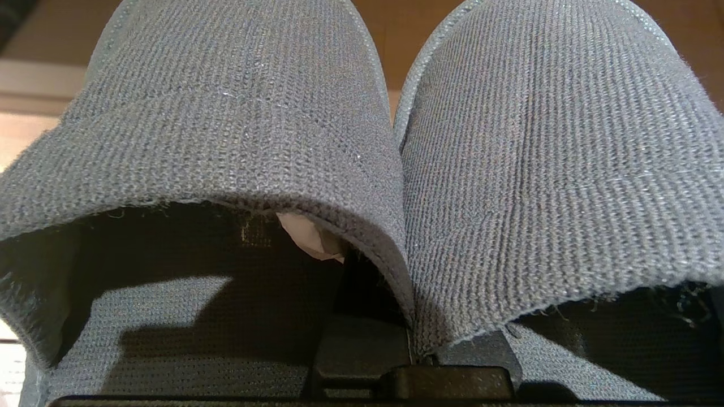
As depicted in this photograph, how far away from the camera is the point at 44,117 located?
0.70 metres
